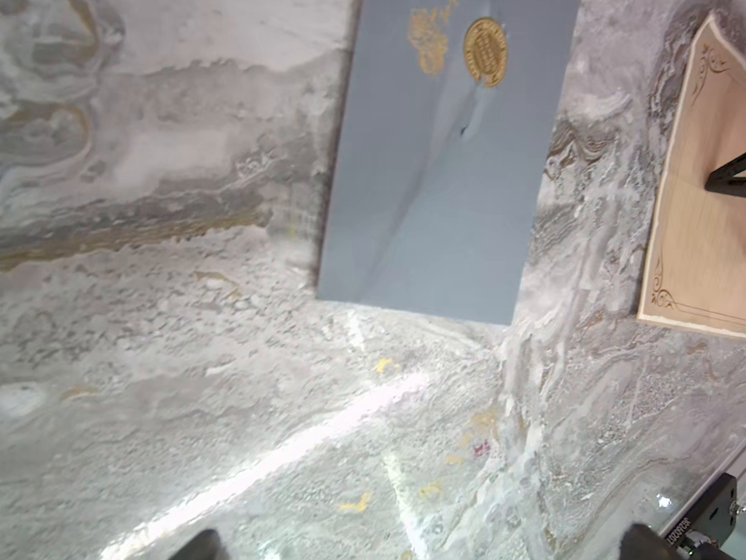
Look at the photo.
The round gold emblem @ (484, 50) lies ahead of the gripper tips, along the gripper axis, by 5.9 in.
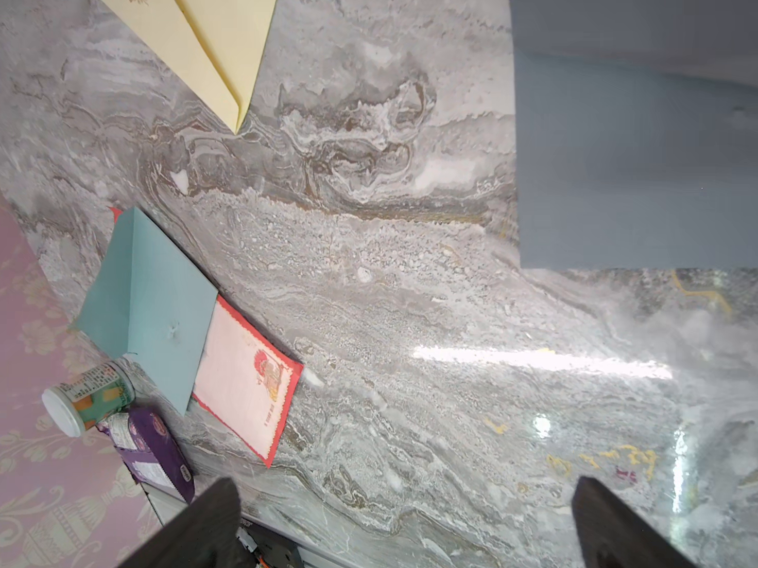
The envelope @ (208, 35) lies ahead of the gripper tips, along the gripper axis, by 7.9 in.
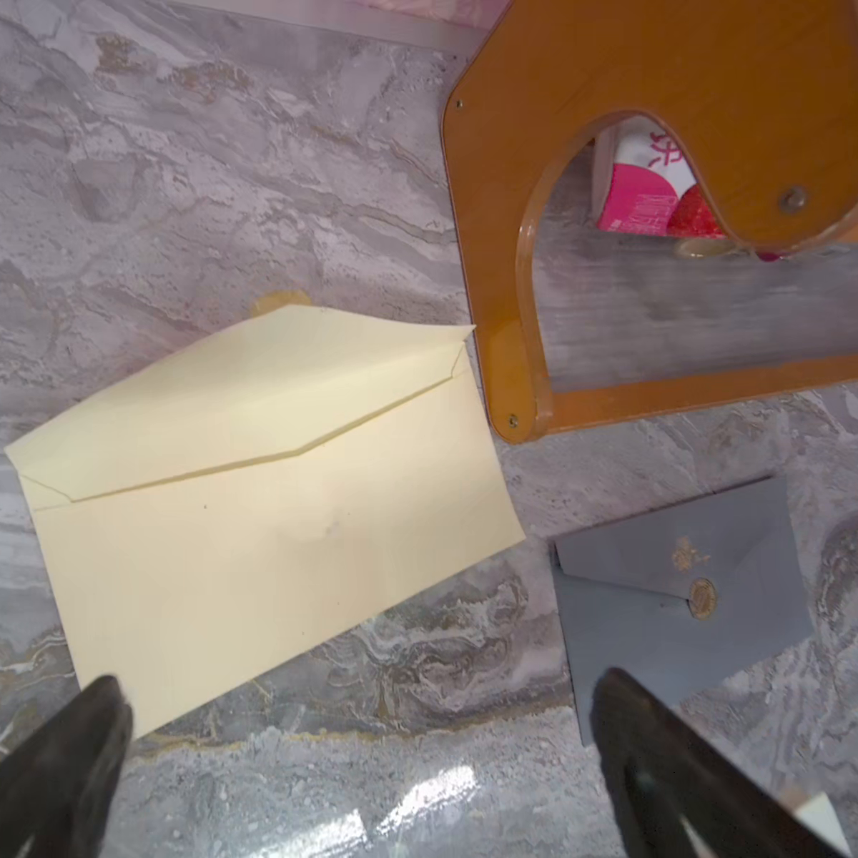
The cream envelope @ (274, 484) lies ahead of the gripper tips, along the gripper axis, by 5.0 in.
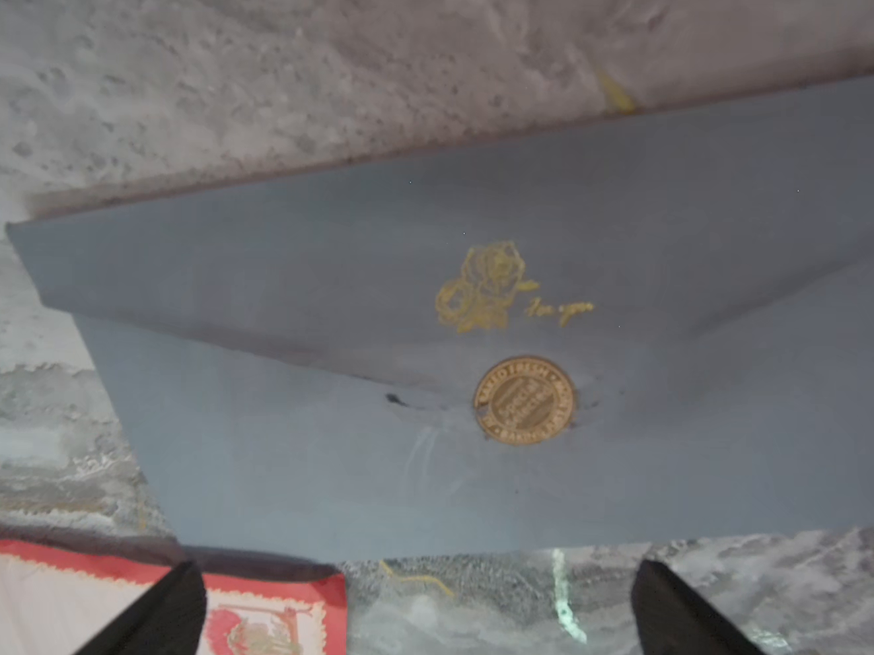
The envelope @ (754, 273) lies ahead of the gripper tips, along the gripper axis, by 1.2 in.
